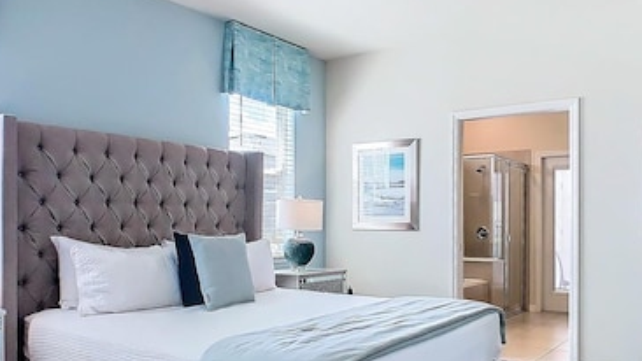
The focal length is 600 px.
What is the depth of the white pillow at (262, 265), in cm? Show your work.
Edges: (256, 240), (267, 291)
Real span ≈ 35.7 cm
Apparent span = √((267 − 256)² + (291 − 240)²) = 52 px
Distance = focal length × real span ÷ apparent span = 600 × 35.7 ÷ 52 = 411.9 cm
